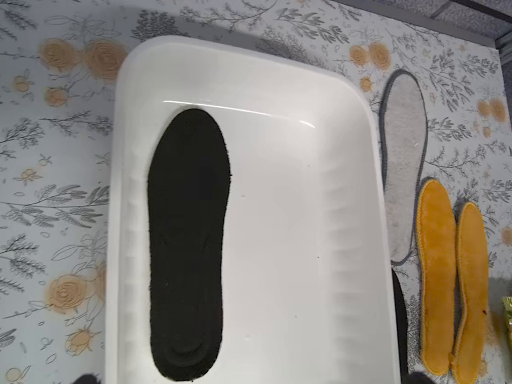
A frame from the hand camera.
After rotating the photo 90 degrees counterclockwise, is the black insole at pixel column 189, row 175 lower or higher than the grey felt insole at pixel column 402, row 114?
a: higher
b: lower
Answer: b
If the gripper always grabs whichever remaining object is closest to the camera, would it grab the black insole at pixel column 189, row 175 later than the grey felt insole at pixel column 402, row 114?
a: no
b: yes
Answer: a
Swiping on a touchscreen showing this image from the grey felt insole at pixel column 402, row 114 straight over to the black insole at pixel column 189, row 175, would the swipe go right or left?
a: right
b: left
Answer: b
A scan reads the image's pixels row by row starting from the bottom. Which does it reach first, the grey felt insole at pixel column 402, row 114 or the black insole at pixel column 189, row 175?
a: the black insole
b: the grey felt insole
Answer: a
With y measured upward from the image's bottom edge, is the y of the black insole at pixel column 189, row 175 greater than the y of the grey felt insole at pixel column 402, row 114?
a: yes
b: no
Answer: b
